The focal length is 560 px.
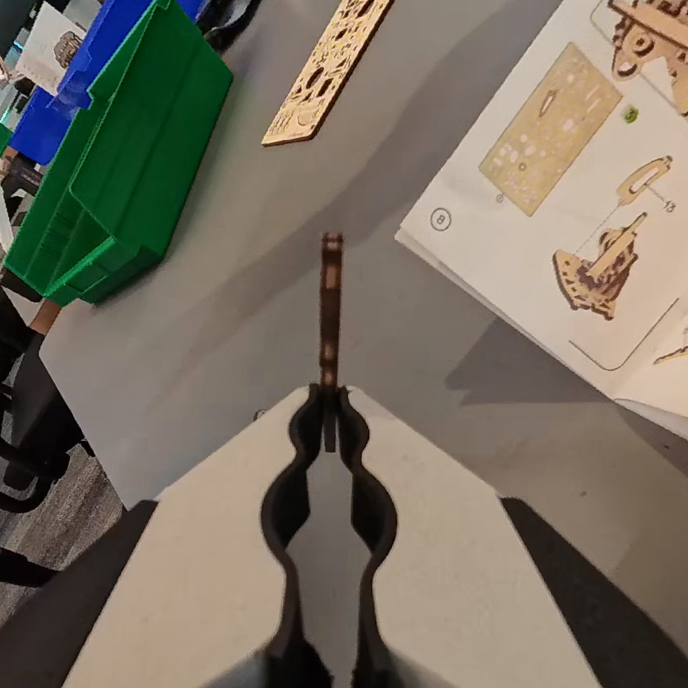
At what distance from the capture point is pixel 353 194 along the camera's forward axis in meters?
0.38

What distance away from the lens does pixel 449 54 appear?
15.11 inches

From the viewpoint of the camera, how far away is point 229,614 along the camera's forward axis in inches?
2.71

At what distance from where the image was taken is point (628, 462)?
6.68 inches

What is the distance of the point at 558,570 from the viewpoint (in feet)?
0.25

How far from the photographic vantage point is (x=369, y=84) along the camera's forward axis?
447 millimetres

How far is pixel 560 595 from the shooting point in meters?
0.07
